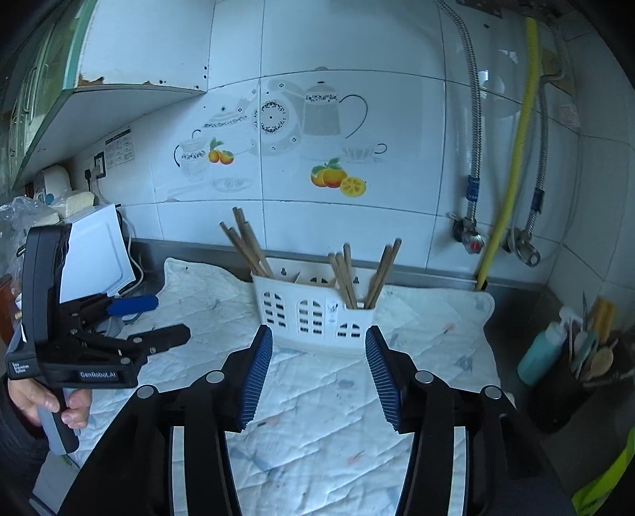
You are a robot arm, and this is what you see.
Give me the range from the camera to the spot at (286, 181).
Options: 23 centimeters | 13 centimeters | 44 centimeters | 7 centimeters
44 centimeters
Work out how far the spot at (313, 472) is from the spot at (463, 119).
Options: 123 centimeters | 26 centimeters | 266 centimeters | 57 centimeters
57 centimeters
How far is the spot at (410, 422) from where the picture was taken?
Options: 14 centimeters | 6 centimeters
6 centimeters
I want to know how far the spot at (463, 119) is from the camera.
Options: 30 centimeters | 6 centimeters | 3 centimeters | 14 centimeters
30 centimeters
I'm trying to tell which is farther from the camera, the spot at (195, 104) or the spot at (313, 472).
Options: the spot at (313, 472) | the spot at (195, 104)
the spot at (195, 104)
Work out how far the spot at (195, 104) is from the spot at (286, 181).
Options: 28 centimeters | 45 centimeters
28 centimeters
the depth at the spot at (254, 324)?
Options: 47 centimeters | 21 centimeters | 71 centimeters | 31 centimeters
47 centimeters
